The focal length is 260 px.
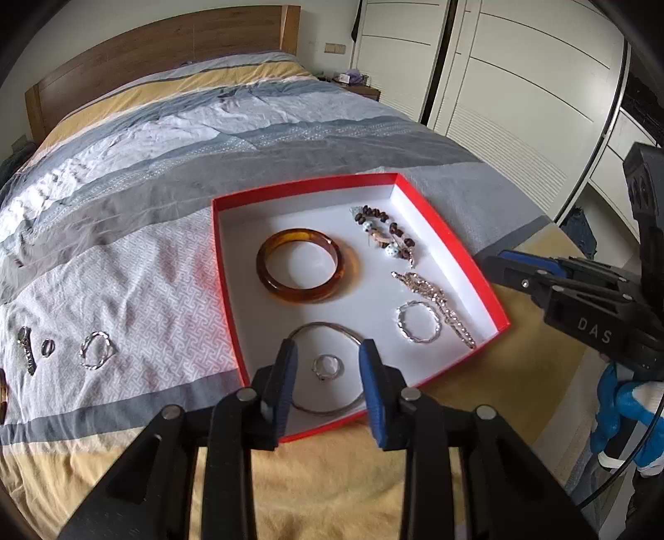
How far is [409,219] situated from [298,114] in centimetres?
43.5

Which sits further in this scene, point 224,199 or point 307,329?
point 224,199

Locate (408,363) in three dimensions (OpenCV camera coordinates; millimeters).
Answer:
(62, 65, 184)

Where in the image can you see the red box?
(226, 266)

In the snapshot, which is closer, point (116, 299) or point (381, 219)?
point (116, 299)

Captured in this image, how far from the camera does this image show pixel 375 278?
0.225m

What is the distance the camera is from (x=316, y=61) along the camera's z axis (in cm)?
131.7

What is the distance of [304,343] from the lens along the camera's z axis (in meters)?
0.183

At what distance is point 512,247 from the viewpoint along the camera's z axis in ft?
0.908

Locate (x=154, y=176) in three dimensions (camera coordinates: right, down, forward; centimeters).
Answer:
(-27.2, -16.0, 30.5)

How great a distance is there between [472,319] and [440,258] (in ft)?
0.232

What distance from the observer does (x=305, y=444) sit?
13.4cm

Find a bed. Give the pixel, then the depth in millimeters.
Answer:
[137, 233], 223 millimeters

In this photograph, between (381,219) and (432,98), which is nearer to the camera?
(381,219)

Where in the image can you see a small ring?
[48, 347]

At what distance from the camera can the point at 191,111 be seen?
53.7cm

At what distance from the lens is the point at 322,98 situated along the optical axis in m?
0.648

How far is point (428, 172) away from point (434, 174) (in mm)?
11

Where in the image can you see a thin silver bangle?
(328, 366)

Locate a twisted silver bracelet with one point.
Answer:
(419,322)

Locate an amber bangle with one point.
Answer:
[301, 264]

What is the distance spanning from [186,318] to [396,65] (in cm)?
175.6

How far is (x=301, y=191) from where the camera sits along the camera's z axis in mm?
242
